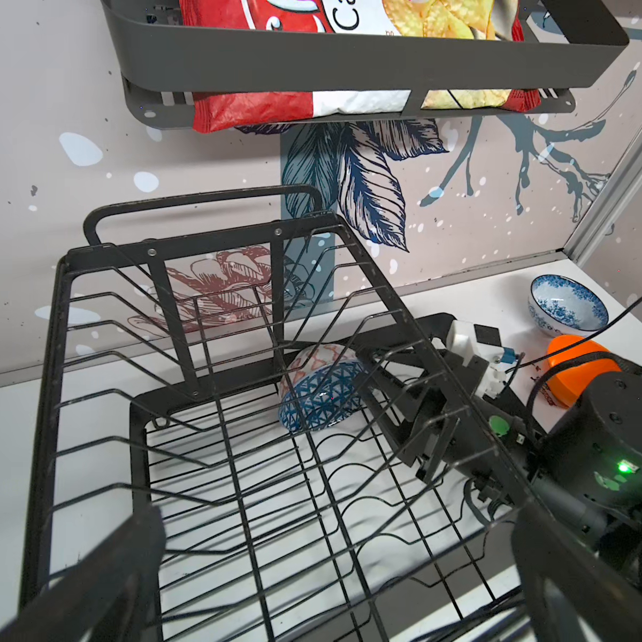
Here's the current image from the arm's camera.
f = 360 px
Question: What's the remaining forward stroke to the black dish rack near (x=325, y=540)?
Answer: approx. 0.157 m

Question: Point the gripper at the black dish rack near (x=325, y=540): going by the camera picture, up or down?
Answer: down

Question: Measure the sideways offset of the black dish rack near (x=325, y=540) from the jaws.
Answer: left 0.010 m

